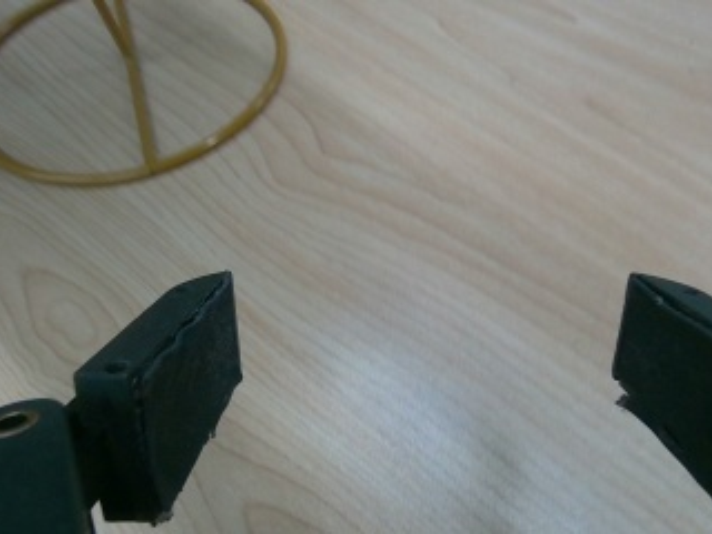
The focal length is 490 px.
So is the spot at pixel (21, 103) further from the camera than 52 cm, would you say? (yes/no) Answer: No
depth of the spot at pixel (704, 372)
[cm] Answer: 7.1 cm
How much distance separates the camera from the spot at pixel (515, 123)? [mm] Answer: 219 mm
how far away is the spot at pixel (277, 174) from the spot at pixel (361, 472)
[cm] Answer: 12.6 cm
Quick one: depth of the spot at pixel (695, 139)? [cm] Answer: 21.0 cm
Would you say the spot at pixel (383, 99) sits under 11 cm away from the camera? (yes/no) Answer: No
